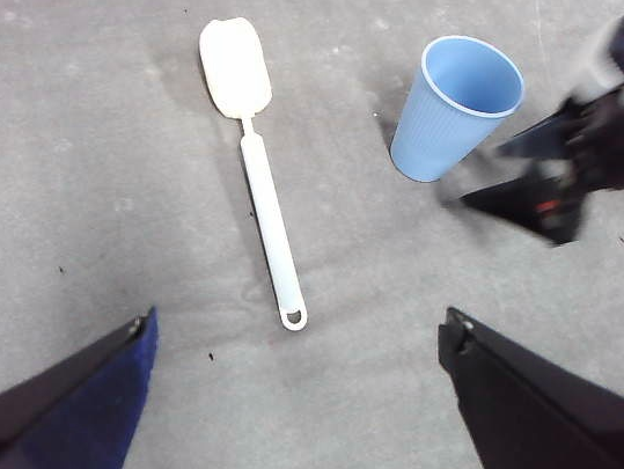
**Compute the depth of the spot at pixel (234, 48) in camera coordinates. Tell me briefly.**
Estimated at 17.1 inches.

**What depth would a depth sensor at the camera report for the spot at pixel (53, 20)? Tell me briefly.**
Somewhere near 18.9 inches.

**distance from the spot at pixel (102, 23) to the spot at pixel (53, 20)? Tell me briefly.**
About 1.7 inches, straight-line.

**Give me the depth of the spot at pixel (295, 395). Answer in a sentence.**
I'd estimate 14.2 inches.

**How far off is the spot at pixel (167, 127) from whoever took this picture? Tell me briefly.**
Maybe 17.8 inches.

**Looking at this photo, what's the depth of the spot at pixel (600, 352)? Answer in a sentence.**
The depth is 17.0 inches.

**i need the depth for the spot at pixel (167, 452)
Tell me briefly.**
12.9 inches, roughly.

